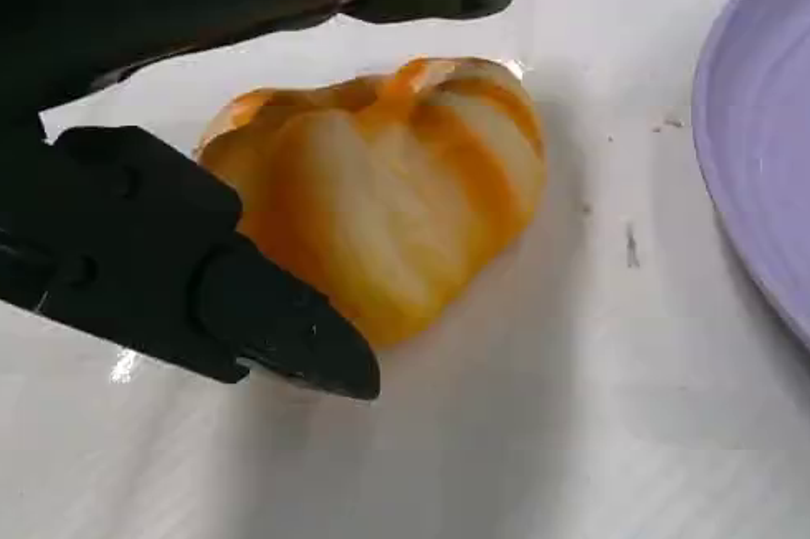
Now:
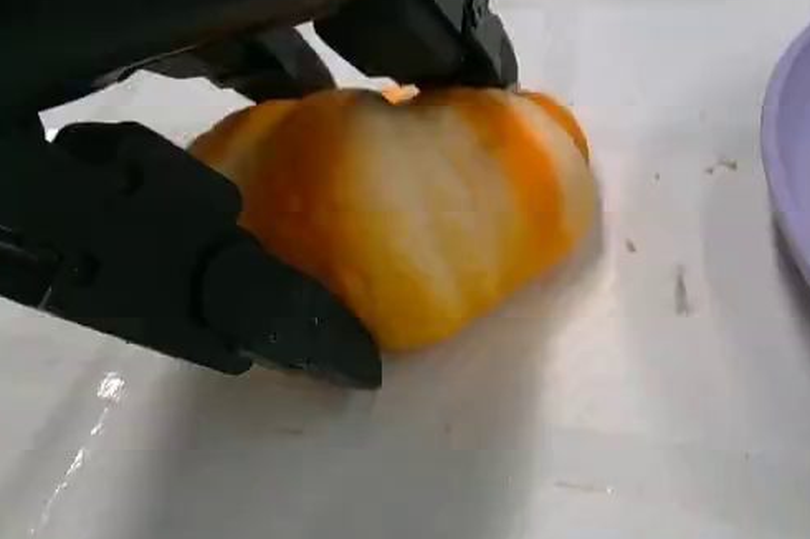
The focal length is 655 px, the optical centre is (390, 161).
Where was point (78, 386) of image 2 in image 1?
[110, 375]
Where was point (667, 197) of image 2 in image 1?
[618, 159]
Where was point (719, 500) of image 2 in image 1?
[661, 427]
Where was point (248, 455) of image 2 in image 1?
[266, 423]
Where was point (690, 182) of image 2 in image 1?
[639, 143]
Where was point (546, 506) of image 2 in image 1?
[519, 445]
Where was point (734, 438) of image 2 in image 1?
[674, 374]
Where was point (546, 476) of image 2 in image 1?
[518, 420]
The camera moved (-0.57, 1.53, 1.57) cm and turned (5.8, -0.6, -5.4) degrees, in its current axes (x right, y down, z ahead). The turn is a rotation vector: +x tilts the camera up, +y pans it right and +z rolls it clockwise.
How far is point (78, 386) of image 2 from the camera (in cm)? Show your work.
Match in image 1: (110, 375)
Lens distortion: small
With the camera's turn undone = (110, 375) rotated by (-5.8, 0.6, 5.4) degrees = (85, 421)
Shift in y = 421 - 386 = 35 px
Pixels from centre = 421 - 161 = 260 px
Depth = (focal length × move down - pixels from centre × move ahead) / shift = (655 × 1.53 - 260 × 1.57) / 35 = (1002.15 - 408.2) / 35 = 593.95 / 35 = 17.0 cm
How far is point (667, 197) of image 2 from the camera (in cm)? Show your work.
Match in image 1: (618, 159)
Lens distortion: small
With the camera's turn undone = (618, 159) rotated by (-5.8, 0.6, 5.4) degrees = (623, 248)
Shift in y = 248 - 197 = 51 px
Pixels from centre = 248 - 161 = 87 px
Depth = (focal length × move down - pixels from centre × move ahead) / shift = (655 × 1.53 - 87 × 1.57) / 51 = (1002.15 - 136.59) / 51 = 865.56 / 51 = 17.0 cm
